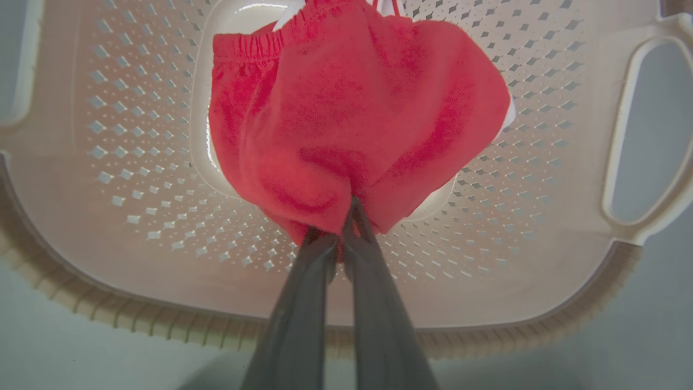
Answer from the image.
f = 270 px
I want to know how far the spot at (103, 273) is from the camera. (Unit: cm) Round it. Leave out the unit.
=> 10
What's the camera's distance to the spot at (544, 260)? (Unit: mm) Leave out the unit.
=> 168
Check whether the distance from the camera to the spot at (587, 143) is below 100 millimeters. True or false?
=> False
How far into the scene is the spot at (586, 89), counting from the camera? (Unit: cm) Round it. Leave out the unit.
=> 17
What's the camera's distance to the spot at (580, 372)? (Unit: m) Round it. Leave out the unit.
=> 0.33
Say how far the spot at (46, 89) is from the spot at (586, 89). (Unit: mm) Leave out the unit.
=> 292
